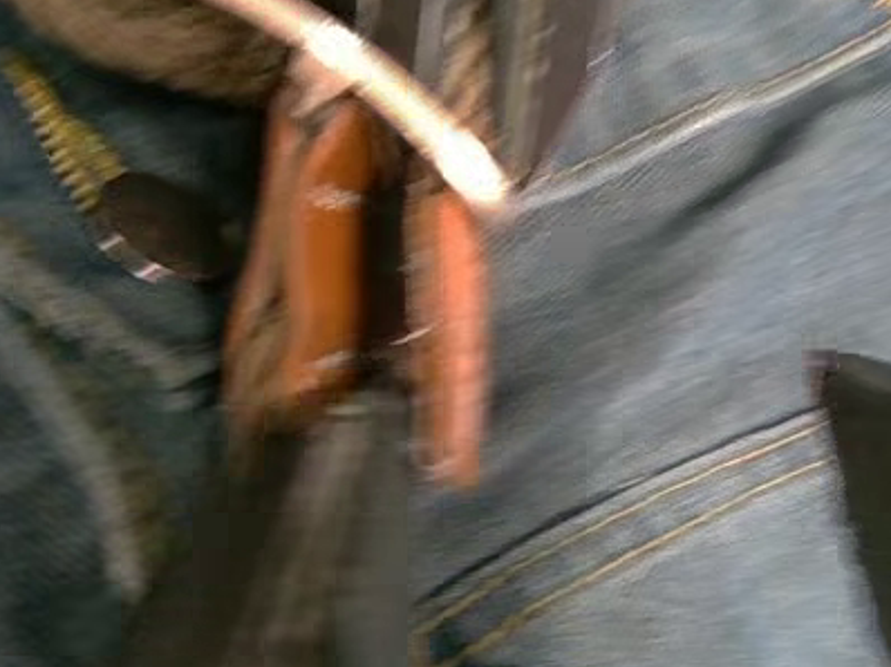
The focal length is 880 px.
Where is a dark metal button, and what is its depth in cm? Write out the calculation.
Pixel: (155, 227)
Edges: (141, 279), (185, 191)
Size in pixels = sqrt((185 - 141)**2 + (279 - 191)**2) = 98 px
True size ~ 1.2 cm
Depth = focal length * true size / size in pixels = 880 * 1.2 / 98 = 10.8 cm
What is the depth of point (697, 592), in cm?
13.0
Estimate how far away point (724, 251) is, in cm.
14.0
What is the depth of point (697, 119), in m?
0.142
